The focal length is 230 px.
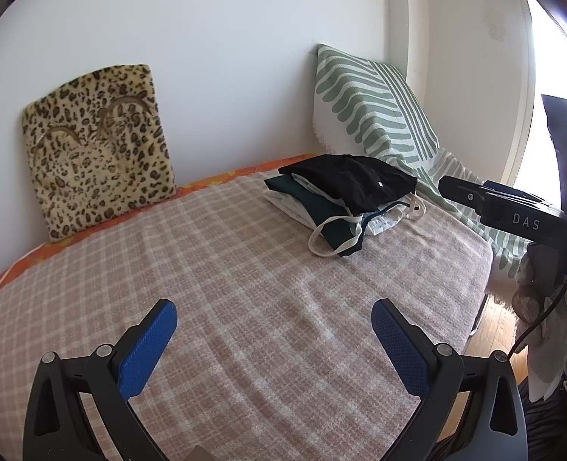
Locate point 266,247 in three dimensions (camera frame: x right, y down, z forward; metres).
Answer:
(-0.025, 0.025, 0.336)

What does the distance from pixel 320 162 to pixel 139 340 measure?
38.6 centimetres

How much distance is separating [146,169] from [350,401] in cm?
53.9

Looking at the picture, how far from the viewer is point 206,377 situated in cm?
17.6

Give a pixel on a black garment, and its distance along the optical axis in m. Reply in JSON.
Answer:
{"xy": [354, 182], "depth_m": 0.349}

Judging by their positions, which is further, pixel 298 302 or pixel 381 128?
pixel 381 128

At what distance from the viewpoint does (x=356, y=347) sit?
0.205m

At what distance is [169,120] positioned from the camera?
49.8 cm

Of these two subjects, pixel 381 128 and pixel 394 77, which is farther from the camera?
pixel 394 77

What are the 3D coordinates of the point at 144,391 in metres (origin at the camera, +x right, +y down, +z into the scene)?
(-0.130, 0.154, 0.154)

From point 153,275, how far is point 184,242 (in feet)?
0.260

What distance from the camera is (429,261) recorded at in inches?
11.98

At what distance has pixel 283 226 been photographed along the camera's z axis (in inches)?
14.97

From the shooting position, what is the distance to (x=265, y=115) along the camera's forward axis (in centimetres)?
65.9

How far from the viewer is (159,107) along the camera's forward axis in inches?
18.30

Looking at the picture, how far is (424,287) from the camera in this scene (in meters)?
0.263

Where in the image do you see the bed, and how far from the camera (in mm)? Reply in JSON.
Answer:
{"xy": [241, 284], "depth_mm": 278}

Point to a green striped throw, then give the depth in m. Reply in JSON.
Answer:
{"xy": [373, 107], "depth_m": 0.630}

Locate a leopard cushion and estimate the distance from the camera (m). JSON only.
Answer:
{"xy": [96, 148], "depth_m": 0.372}

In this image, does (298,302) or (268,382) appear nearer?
(268,382)

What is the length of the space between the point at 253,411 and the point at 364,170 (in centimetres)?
37.0
